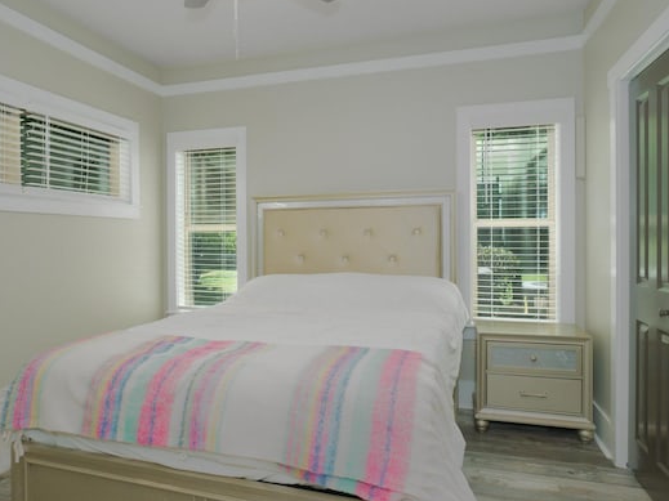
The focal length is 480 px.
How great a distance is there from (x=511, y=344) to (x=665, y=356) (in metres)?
0.94

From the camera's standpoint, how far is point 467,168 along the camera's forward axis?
3.37 m

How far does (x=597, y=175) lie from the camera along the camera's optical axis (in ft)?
9.48

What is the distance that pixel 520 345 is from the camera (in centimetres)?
291

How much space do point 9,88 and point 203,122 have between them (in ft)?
4.90

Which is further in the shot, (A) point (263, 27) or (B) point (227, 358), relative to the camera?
(A) point (263, 27)

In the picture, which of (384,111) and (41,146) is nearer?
(41,146)

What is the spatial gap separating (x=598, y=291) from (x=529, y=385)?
69 cm

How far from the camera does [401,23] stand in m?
3.24

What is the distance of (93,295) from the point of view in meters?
3.31

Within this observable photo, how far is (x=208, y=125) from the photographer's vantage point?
394cm

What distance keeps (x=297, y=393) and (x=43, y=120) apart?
8.43 ft

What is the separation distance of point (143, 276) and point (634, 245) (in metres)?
3.36

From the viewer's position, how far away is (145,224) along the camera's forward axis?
12.6ft

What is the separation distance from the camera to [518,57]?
10.7 ft

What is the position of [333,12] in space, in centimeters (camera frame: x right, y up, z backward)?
(-1, 155, -308)

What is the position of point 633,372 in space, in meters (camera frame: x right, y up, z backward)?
(1.51, -0.62, -2.48)

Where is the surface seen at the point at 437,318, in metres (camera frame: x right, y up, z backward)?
(0.52, -0.34, -2.43)

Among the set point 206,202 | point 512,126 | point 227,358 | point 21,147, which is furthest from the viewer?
point 206,202

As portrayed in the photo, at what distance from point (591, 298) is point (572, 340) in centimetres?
39

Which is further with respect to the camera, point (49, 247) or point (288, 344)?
point (49, 247)

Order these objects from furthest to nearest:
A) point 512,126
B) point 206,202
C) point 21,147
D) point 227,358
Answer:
point 206,202 → point 512,126 → point 21,147 → point 227,358

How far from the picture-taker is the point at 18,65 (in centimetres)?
274
